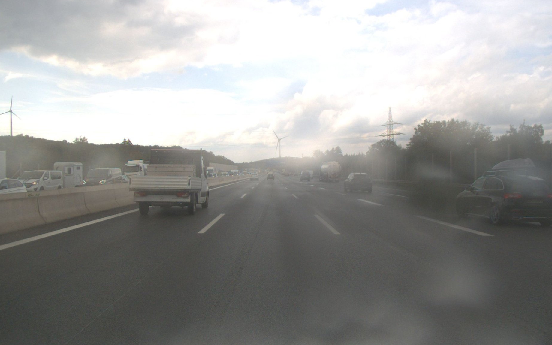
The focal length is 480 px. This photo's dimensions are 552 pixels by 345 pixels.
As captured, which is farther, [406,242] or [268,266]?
[406,242]

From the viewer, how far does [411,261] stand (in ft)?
27.3

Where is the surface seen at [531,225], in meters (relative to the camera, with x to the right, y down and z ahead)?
(7.50, 1.49, 14.13)

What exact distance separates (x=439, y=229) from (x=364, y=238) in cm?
344

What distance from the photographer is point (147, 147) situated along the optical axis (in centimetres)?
1733

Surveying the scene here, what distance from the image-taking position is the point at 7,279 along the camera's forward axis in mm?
6820

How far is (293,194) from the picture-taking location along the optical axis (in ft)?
115

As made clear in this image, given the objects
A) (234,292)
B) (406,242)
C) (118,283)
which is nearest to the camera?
(234,292)

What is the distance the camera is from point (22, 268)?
7631 mm

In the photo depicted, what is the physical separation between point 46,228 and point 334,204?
46.8ft

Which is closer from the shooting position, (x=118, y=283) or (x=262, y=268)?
(x=118, y=283)

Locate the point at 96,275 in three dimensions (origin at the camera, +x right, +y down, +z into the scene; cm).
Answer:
(-262, 143, 711)

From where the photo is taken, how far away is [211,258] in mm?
8540

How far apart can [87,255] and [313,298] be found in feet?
16.5

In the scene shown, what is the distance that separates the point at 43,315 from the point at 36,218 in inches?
376

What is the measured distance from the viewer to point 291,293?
241 inches

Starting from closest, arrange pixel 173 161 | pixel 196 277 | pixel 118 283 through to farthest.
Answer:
1. pixel 118 283
2. pixel 196 277
3. pixel 173 161

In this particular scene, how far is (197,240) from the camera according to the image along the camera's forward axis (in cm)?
1077

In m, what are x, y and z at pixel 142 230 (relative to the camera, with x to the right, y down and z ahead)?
(-3.46, 1.43, 12.62)

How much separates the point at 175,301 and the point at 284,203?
60.7 ft

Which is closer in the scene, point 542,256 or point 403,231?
point 542,256

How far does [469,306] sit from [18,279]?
19.6ft

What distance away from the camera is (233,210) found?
19461 mm
